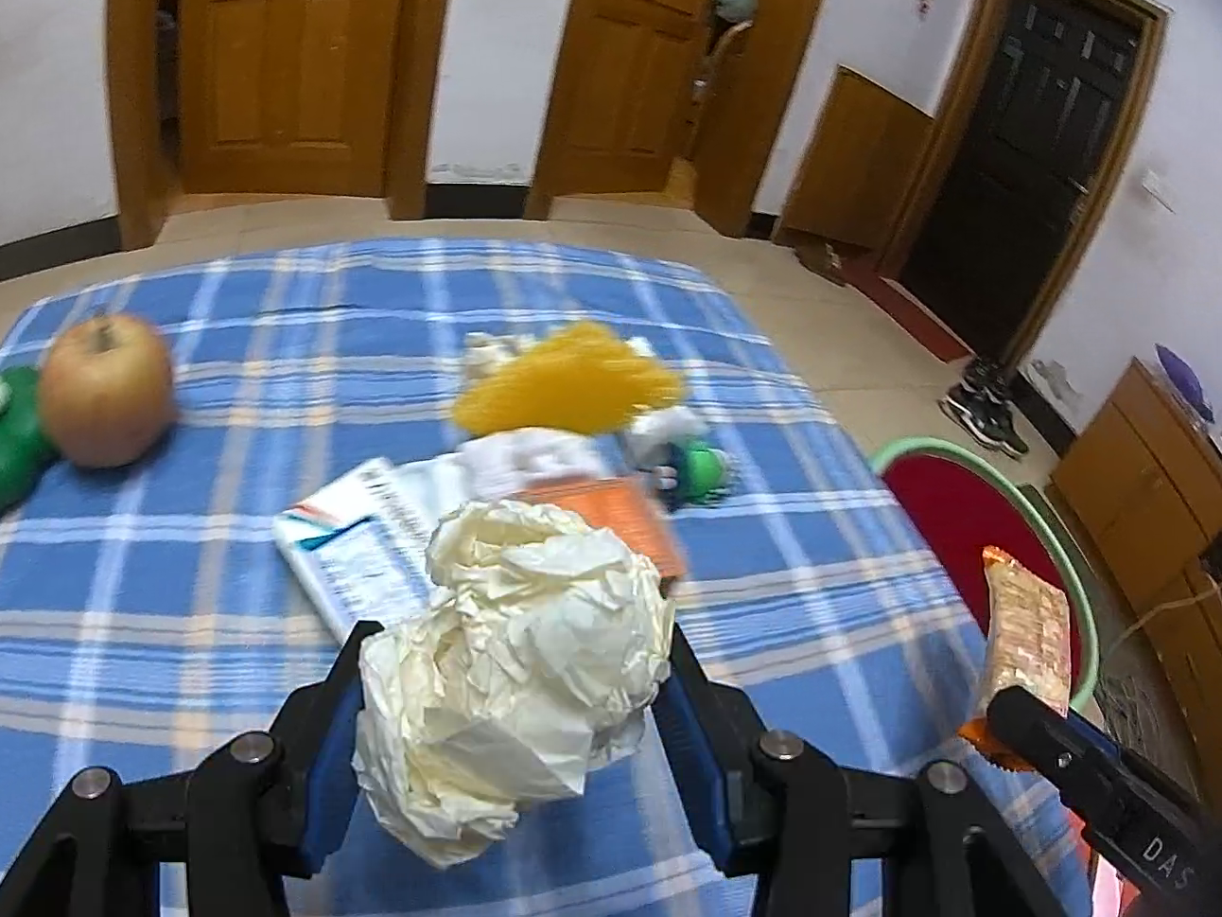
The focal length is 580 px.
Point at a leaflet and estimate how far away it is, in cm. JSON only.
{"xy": [352, 549], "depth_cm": 19.3}
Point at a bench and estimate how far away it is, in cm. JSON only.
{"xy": [58, 711], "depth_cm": 14.4}
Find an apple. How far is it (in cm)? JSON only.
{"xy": [106, 398], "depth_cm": 18.9}
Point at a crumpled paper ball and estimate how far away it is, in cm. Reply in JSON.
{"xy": [521, 682], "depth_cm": 8.3}
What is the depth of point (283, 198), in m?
1.74
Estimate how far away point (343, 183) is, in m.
1.76
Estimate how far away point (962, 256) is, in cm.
202.9
